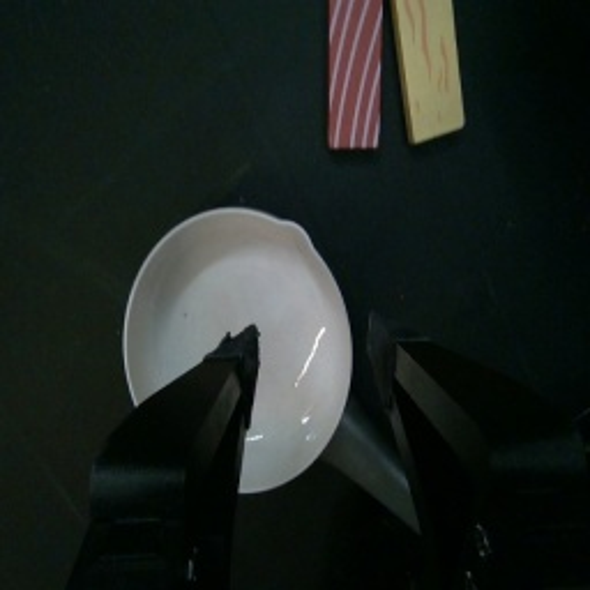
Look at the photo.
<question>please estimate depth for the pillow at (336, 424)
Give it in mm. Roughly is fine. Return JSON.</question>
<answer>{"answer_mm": null}</answer>
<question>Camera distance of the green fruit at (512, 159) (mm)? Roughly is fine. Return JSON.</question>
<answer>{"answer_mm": null}</answer>
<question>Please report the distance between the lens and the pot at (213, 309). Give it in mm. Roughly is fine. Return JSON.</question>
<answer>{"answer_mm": 201}</answer>
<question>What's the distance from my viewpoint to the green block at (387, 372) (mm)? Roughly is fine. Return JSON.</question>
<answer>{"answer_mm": null}</answer>
